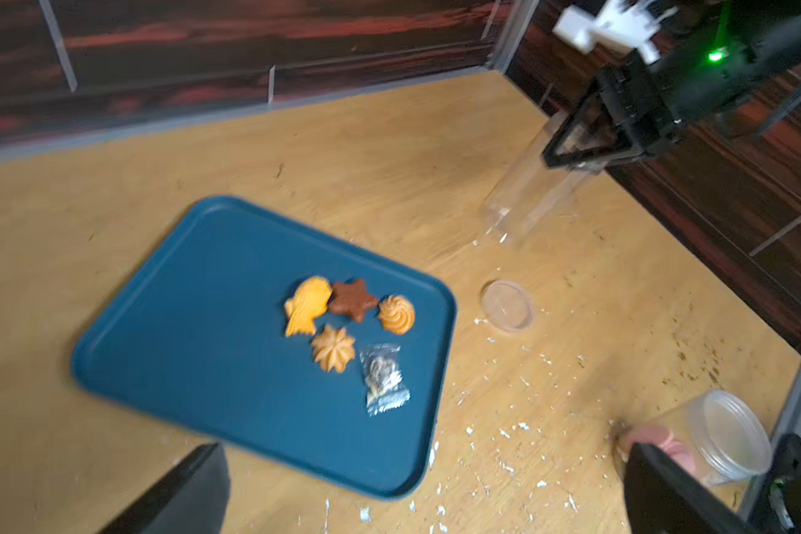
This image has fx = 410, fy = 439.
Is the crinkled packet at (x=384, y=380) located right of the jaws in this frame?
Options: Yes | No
No
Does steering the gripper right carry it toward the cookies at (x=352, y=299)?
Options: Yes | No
No
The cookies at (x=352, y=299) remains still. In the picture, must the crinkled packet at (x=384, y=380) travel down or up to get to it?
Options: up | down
up
